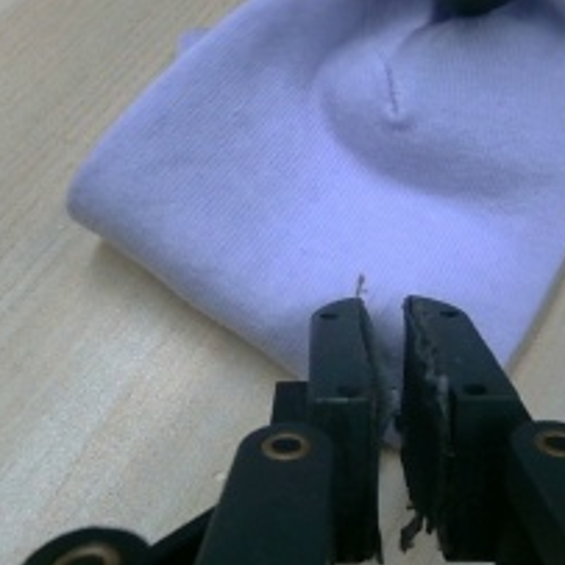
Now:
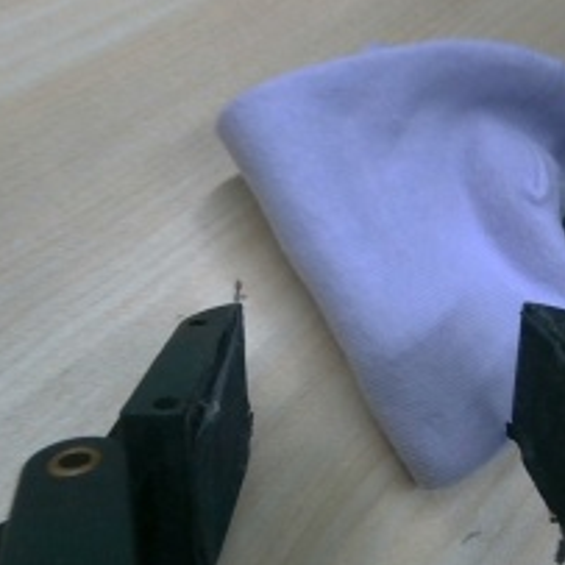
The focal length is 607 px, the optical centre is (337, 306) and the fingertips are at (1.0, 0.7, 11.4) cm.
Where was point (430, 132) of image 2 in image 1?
[282, 105]
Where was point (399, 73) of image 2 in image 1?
[212, 67]
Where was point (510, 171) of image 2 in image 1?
[366, 108]
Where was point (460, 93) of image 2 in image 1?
[295, 45]
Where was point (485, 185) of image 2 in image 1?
[353, 133]
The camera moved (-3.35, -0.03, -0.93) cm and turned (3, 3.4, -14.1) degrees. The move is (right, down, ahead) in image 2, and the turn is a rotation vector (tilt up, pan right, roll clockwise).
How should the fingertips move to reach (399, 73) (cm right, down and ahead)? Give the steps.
In image 1: (212, 67)
Lens distortion: small
Corrected for the turn = (212, 67) rotated by (-3, -3.4, 14.1) degrees = (235, 73)
Disparity in x = 235 - 399 = -164 px
Pixels from centre = 235 - 337 = -102 px
Depth = (focal length * move right - pixels from centre * move ahead) / disparity = (607 * (-3.35) - (-102) * (-0.93)) / (-164) = (-2033.45 - 94.86) / (-164) = -2128.31 / (-164) = 13.0 cm
Right of the camera = (x - centre x) * depth / focal length = (399 - 337) * 13.0 / 607 = 1.3 cm
Down from the camera = (y - centre y) * depth / focal length = (73 - 306) * 13.0 / 607 = -5.0 cm
Offset = (right, down, depth) - fingertips = (1.3, -5.0, 13.0) - (1.0, 0.7, 11.4) = (0.3, -5.7, 1.6) cm
Between the fingers? no
